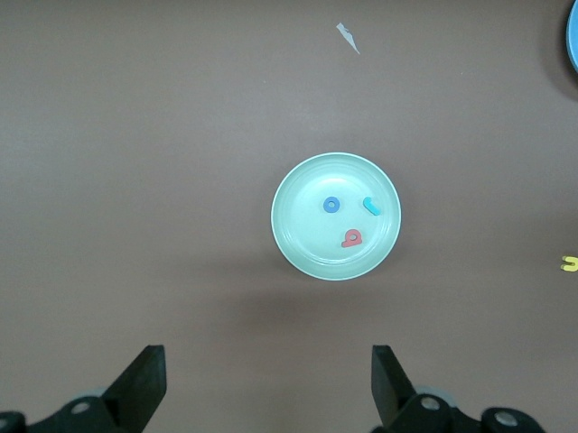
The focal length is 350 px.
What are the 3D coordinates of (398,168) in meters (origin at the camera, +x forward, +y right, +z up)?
(0.549, 0.168, 0.082)

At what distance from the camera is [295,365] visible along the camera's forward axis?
590 mm

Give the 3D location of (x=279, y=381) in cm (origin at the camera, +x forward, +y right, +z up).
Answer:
(59.4, -2.1, -27.4)

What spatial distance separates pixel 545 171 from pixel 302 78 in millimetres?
409

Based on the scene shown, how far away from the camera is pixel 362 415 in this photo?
1.960 feet

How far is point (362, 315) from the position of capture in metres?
0.577

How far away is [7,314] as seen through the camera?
0.592 meters

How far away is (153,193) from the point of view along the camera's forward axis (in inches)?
22.16

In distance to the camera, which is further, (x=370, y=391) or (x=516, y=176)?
(x=370, y=391)

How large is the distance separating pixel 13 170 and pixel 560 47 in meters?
0.874

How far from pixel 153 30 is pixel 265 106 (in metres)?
0.208

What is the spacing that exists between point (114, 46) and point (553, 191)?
2.375ft

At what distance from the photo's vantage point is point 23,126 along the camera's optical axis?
0.555m

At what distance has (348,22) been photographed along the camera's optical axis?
52.6cm

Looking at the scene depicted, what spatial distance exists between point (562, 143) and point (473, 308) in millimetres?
292

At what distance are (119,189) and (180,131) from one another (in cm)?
13.8

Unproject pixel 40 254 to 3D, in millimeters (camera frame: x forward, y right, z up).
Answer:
(579, -420, -57)

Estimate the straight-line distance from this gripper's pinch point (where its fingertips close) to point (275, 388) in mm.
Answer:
487

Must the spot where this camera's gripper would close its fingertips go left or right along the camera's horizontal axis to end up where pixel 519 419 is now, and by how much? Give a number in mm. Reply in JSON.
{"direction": "right", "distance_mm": 71}

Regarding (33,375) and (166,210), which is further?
(33,375)

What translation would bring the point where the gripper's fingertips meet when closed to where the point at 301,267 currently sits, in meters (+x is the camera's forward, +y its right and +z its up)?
(0.382, 0.025, -0.011)

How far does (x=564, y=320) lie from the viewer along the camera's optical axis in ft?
1.872

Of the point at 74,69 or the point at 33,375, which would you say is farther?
the point at 33,375

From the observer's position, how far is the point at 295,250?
551 millimetres

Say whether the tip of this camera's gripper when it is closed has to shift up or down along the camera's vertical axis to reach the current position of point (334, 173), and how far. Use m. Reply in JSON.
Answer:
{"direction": "up", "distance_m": 0.135}
